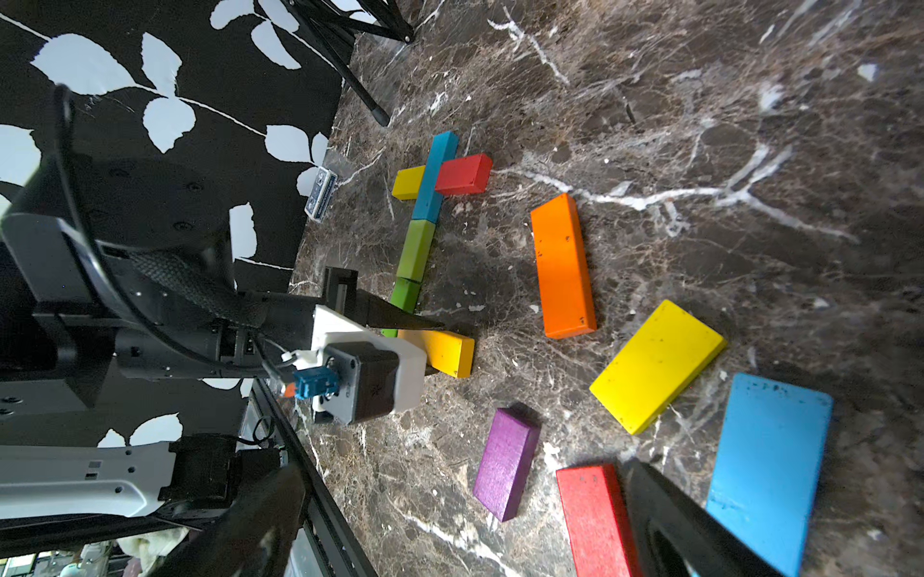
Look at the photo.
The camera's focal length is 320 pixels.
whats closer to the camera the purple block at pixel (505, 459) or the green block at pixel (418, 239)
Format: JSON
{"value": "purple block"}
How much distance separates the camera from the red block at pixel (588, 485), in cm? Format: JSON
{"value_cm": 17.1}
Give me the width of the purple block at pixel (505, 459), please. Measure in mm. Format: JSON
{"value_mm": 32}
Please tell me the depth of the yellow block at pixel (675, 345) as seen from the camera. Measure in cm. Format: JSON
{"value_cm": 15.6}
